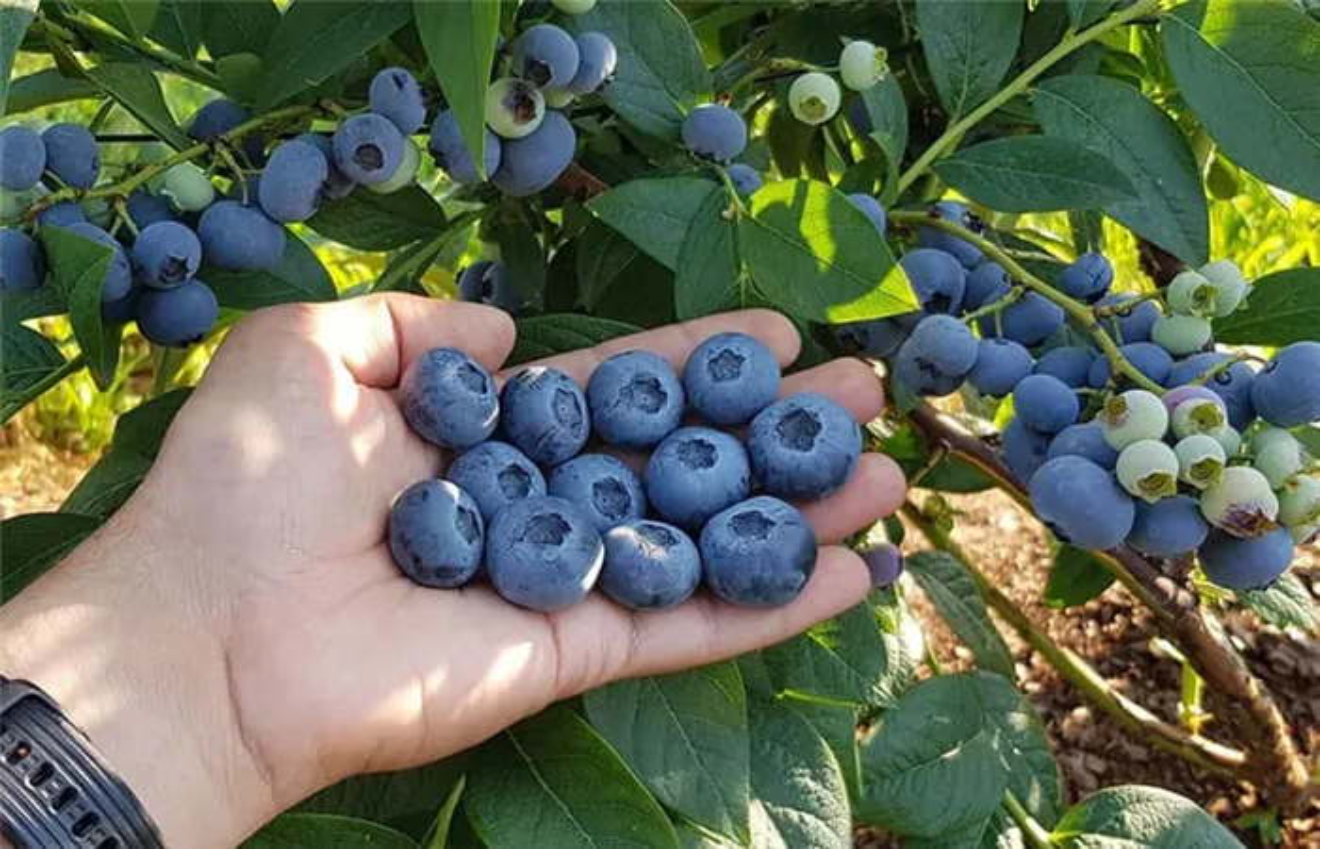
**What distance is the green leaf @ (1036, 176) from the camera at?**
52.4 cm.

**What's the depth of the pile of blueberries in palm @ (604, 493) in this frame?**
51.8 cm.

**Quick one: depth of the blueberry @ (544, 553)?**
49.4 cm.

